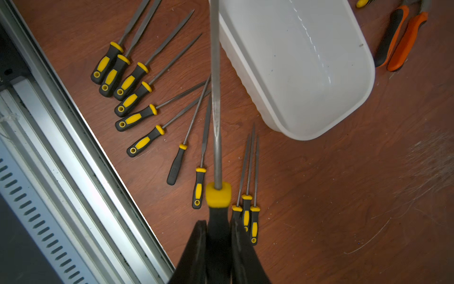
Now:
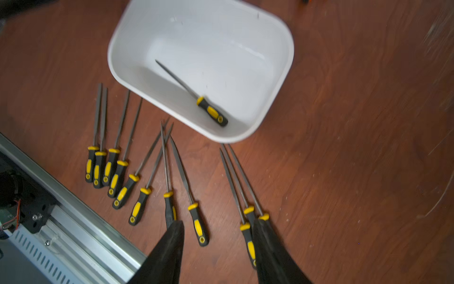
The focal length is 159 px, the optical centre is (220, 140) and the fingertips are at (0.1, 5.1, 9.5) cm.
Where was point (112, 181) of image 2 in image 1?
[128, 99]
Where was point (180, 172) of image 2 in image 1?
[204, 133]
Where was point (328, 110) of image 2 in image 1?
[339, 155]
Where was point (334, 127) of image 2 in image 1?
[335, 170]
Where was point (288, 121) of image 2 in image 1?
[310, 146]
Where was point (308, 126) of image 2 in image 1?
[320, 159]
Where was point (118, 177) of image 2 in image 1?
[136, 99]
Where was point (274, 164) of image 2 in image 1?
[282, 172]
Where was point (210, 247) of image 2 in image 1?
[197, 211]
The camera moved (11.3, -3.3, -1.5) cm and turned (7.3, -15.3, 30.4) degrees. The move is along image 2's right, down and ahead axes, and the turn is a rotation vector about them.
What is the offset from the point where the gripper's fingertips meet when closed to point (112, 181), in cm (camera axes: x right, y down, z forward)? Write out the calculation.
Match in image 1: (128, 99)
Lens distortion: small
Corrected for the turn = (128, 99) rotated by (-7.3, 15.3, -30.4) degrees = (175, 158)
Shift in x = 175 - 112 = 63 px
Pixels from centre = 175 - 220 = -45 px
Depth = (focal length * move right - pixels from centre * move ahead) / shift = (159 * 11.3 - (-45) * (-1.5)) / 63 = (1796.7 - 67.5) / 63 = 1729.2 / 63 = 27.4 cm
Right of the camera ≈ -18.5 cm
Down from the camera ≈ 6.7 cm
From the fingertips = (right, down, depth) - fingertips = (-18.5, 6.7, 27.4) - (0.1, 5.1, 9.5) = (-18.6, 1.6, 17.9) cm
Between the fingers? no
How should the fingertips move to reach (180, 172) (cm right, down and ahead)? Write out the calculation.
Match in image 1: (204, 133)
Lens distortion: small
Corrected for the turn = (204, 133) rotated by (-7.3, 15.3, -30.4) degrees = (249, 150)
Shift in x = 249 - 180 = 69 px
Pixels from centre = 249 - 220 = 29 px
Depth = (focal length * move right - pixels from centre * move ahead) / shift = (159 * 11.3 - 29 * (-1.5)) / 69 = (1796.7 - (-43.5)) / 69 = 1840.2 / 69 = 26.7 cm
Right of the camera ≈ -6.7 cm
Down from the camera ≈ 5.0 cm
From the fingertips = (right, down, depth) - fingertips = (-6.7, 5.0, 26.7) - (0.1, 5.1, 9.5) = (-6.8, -0.1, 17.2) cm
Between the fingers? no
